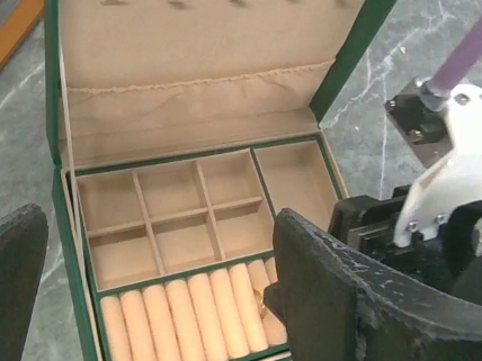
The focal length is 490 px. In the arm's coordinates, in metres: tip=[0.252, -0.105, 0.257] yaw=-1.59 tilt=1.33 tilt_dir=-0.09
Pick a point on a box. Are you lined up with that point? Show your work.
Box: at (214, 11)
Going straight down, the gripper lands at: (87, 301)
Error right in the image ≈ 0.052 m
Error up in the image ≈ 0.165 m
Image right, in the arm's axes = (cos(yaw), sin(yaw)) = (cos(-1.59), sin(-1.59)) = (-0.019, -1.000)
Image up, in the arm's axes = (-sin(yaw), cos(yaw)) = (1.000, -0.019)
Move = error right · image right + error up · image up = 0.052 · (-0.019, -1.000) + 0.165 · (1.000, -0.019) = (0.164, -0.055) m
Target = tip + move = (0.252, -0.105) + (0.164, -0.055) = (0.416, -0.160) m
Distance to move = √(0.164² + (-0.055)²) = 0.173 m
Lined up (within 0.02 m)? 0.173 ≥ 0.02, so no
